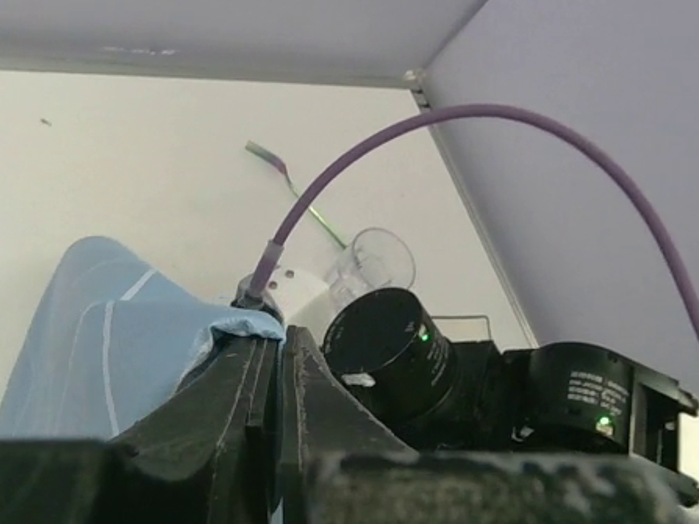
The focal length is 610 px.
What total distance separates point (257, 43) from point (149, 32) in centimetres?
15.6

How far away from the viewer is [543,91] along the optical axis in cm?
88.3

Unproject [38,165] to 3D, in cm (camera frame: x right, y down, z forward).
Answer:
(-32.7, -10.2, 61.8)

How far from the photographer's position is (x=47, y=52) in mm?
683

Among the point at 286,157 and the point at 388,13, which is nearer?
the point at 286,157

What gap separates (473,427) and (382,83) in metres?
0.773

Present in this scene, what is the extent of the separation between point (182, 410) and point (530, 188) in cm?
88.8

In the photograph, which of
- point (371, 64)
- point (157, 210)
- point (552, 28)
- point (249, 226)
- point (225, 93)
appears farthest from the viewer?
point (371, 64)

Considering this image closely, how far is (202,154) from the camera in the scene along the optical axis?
0.734m

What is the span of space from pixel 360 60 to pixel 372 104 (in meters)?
0.077

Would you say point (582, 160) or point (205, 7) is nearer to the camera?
point (205, 7)

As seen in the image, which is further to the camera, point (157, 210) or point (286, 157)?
point (286, 157)

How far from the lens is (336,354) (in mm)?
300

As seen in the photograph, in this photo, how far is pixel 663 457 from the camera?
0.294 m

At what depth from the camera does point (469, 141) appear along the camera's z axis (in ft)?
3.295

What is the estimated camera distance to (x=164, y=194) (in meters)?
0.680

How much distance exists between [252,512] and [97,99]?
2.328 feet

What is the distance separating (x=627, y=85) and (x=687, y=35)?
0.270 feet

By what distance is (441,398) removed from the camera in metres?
0.306

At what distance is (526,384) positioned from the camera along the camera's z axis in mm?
318

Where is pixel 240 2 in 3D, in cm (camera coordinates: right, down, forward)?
(-13.7, -32.4, 75.5)

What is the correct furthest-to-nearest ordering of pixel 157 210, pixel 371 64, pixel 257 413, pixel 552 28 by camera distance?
pixel 371 64 > pixel 552 28 > pixel 157 210 > pixel 257 413

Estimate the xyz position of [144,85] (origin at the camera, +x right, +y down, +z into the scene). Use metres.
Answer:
(-0.253, -0.218, 0.736)
